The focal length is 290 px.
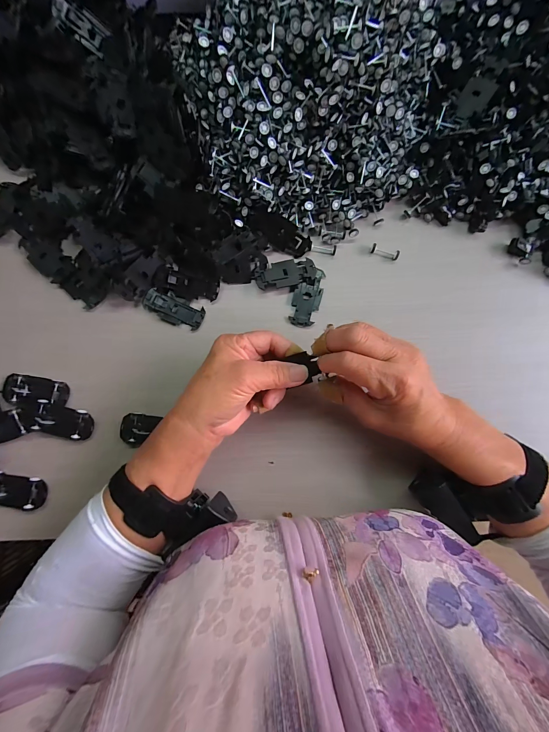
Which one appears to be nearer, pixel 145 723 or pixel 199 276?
pixel 145 723

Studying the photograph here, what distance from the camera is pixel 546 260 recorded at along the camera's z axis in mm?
330

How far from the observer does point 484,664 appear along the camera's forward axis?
5.87 inches

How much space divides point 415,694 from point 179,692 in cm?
11.3

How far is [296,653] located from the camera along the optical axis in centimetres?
15.3

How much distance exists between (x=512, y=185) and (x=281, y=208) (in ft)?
0.78

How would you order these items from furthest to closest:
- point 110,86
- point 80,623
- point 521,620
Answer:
point 110,86, point 80,623, point 521,620

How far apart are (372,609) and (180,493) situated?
0.17 meters

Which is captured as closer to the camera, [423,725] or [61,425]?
[423,725]

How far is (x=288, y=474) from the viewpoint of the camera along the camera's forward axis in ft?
1.00

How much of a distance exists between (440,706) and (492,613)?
0.207 ft

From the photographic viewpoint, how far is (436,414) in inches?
9.03

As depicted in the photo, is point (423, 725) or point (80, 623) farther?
point (80, 623)

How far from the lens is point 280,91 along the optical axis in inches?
10.37

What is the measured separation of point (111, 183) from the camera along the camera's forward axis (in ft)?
0.96

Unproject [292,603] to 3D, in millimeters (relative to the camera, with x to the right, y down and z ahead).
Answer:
(11, 141, 175)

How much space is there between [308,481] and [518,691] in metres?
0.19

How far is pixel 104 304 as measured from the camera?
1.029 feet

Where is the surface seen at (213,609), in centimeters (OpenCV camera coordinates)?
(-3.6, 14.4, 17.5)

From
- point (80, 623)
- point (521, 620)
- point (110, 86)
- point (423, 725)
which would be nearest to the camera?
point (423, 725)

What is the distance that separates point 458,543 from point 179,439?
8.68 inches

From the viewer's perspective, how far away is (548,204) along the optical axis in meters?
0.31

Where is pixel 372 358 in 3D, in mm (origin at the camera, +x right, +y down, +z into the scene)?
(72, -5, 215)
